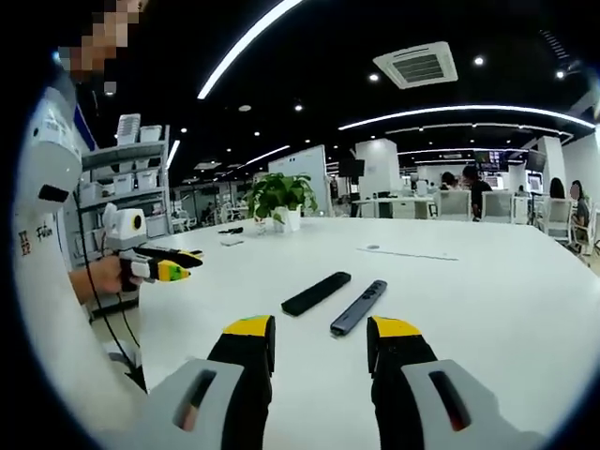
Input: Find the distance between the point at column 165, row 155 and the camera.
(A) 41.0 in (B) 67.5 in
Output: (B)
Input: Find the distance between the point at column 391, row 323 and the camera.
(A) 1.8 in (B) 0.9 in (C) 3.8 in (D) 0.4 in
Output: (C)
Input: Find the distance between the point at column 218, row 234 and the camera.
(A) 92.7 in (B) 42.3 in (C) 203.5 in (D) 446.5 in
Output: (B)
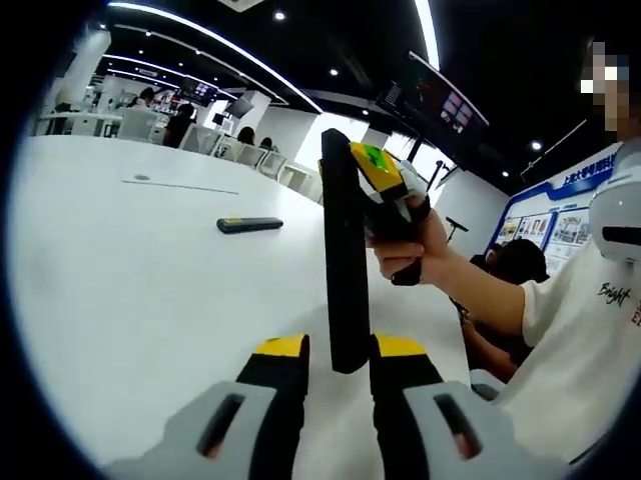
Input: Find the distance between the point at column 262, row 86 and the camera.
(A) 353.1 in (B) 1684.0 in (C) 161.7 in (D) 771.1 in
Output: (C)
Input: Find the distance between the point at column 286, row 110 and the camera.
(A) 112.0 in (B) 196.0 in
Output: (B)
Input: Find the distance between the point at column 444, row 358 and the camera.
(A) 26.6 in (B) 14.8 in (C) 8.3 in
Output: (C)
